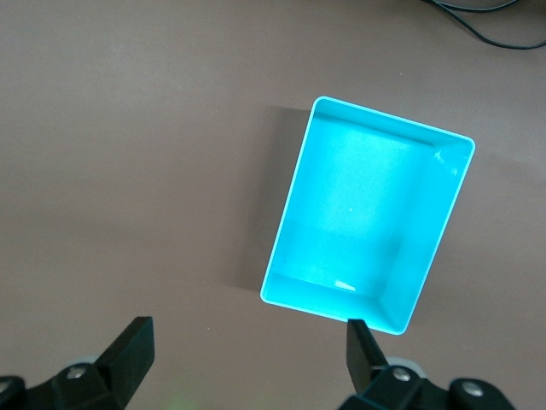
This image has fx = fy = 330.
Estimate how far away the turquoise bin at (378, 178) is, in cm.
52.2
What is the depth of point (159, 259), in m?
0.611
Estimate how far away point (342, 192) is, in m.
0.581
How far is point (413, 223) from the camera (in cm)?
56.7
